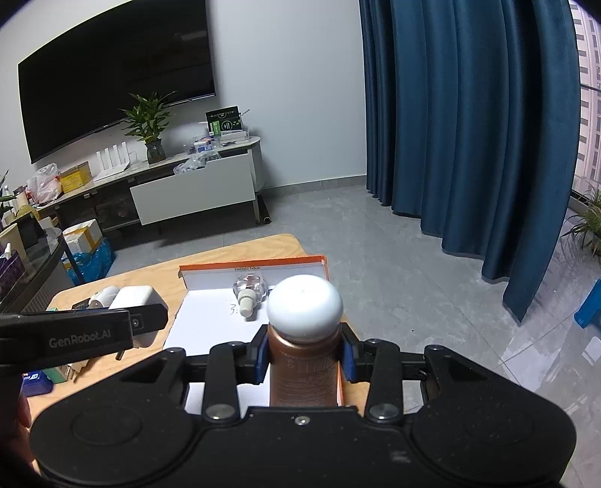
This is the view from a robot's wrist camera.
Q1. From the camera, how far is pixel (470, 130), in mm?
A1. around 816mm

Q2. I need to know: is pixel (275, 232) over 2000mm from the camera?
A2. no

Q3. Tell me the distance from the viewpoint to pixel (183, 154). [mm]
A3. around 1387mm

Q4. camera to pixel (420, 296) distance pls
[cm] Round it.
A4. around 94cm

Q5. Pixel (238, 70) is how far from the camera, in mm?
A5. around 1323mm

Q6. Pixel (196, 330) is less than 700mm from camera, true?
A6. yes

